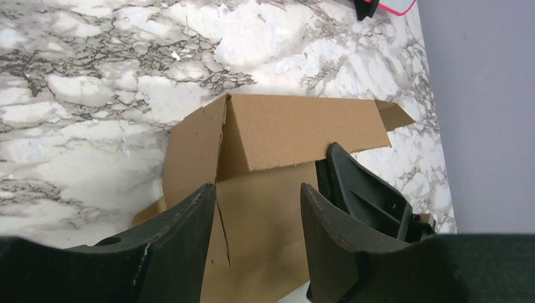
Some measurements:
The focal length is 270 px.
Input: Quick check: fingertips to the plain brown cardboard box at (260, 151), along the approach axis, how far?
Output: 0.030 meters
